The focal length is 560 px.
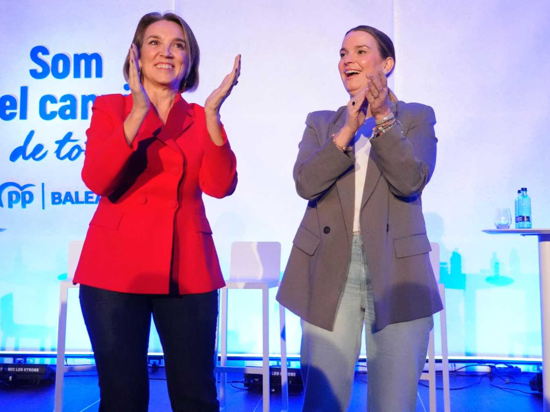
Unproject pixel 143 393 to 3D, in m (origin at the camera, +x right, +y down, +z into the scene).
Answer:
(-0.34, 0.48, 1.46)

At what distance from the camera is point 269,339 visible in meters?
4.37

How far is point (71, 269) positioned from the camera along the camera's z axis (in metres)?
3.59

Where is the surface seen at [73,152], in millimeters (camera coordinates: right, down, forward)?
(-1695, -451, 4745)

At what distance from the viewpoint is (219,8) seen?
4731 millimetres

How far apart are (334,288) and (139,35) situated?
967 mm

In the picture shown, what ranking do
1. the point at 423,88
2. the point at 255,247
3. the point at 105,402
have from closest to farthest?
the point at 105,402
the point at 255,247
the point at 423,88

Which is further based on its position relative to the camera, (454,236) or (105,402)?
(454,236)

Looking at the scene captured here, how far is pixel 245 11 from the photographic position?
4.71 m

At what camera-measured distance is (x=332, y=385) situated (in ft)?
5.04

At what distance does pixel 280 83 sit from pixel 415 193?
3212 millimetres

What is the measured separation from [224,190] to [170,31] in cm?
50

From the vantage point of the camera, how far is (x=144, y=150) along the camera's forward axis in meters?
1.54

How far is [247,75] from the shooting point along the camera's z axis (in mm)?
4684

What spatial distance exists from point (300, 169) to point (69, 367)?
2370 millimetres

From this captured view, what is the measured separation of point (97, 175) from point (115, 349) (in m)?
0.44

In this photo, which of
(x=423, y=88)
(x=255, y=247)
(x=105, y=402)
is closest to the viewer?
(x=105, y=402)

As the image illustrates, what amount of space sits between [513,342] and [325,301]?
3364mm

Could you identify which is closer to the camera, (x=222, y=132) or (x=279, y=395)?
(x=222, y=132)

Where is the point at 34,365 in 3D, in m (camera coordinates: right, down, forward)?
(-1.76, 1.17, 4.13)

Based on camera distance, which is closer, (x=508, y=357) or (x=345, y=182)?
(x=345, y=182)

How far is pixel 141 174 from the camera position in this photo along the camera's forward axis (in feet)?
5.06

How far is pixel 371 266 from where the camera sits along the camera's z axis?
5.04 ft
